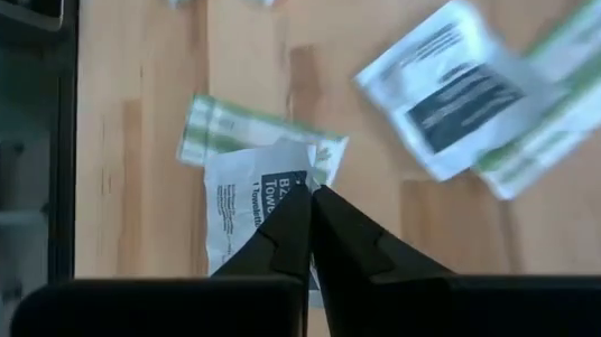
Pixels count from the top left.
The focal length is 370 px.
Q1. The white packet near 460,95 width? (in cm) Format: JSON
A1. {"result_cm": 5.0}

Q2. How far back from the lens is the white packet near 460,95? (in cm) Format: JSON
A2. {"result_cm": 13.7}

